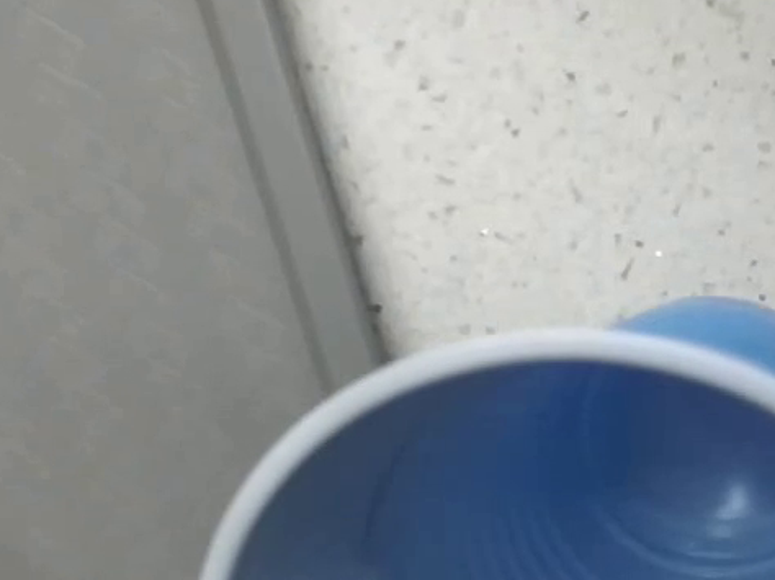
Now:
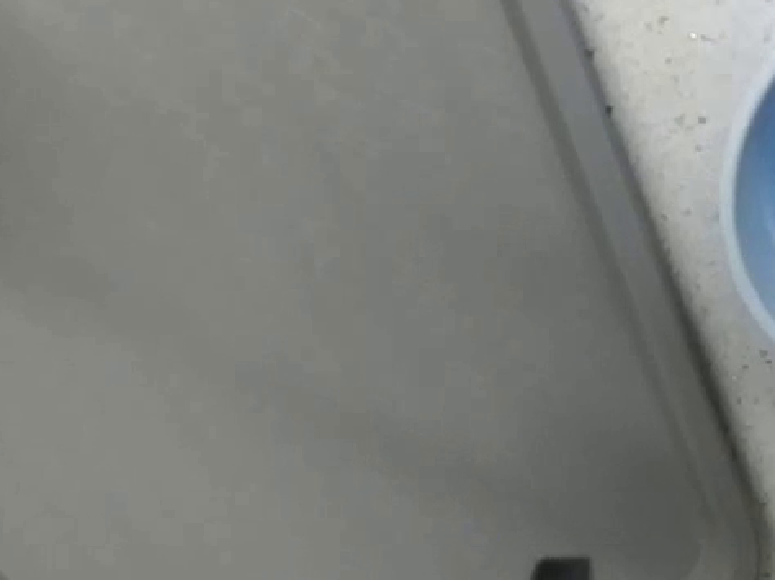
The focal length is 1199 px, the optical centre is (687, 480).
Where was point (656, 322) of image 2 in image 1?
hidden
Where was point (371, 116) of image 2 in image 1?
[64, 277]
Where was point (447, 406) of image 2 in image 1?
out of view
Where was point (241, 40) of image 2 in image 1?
out of view
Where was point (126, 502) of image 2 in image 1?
out of view
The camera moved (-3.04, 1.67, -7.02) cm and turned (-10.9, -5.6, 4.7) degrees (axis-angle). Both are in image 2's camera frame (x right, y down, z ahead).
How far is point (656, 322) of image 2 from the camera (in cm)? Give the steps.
Match in image 1: hidden, so can't triangulate
Estimated depth ≈ 36.8 cm
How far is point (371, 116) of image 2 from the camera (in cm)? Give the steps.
Match in image 1: (64, 277)
Lens distortion: small
Corrected for the turn = (64, 277) rotated by (10.9, 5.6, -4.7) degrees = (158, 95)
Parallax in x = 158 − 371 = -213 px
Pixels from centre = 158 − 687 = -529 px
Depth = (focal length × move right − pixels from centre × move ahead) ÷ parallax = (1199 × (-3.04) − (-529) × (-7.02)) ÷ (-213) = (-3644.96 − 3713.58) ÷ (-213) = -7358.54 ÷ (-213) = 34.5 cm
